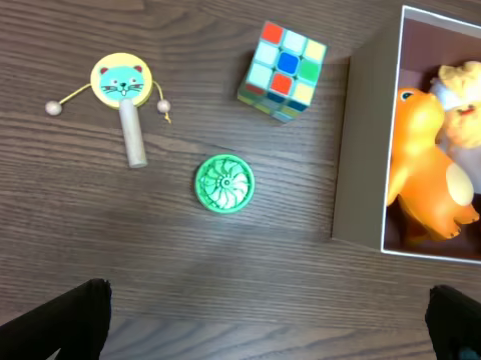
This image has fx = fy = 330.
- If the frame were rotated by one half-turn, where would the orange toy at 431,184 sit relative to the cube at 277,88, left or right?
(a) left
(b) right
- (a) left
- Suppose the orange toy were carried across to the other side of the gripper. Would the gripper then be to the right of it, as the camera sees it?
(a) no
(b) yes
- (b) yes
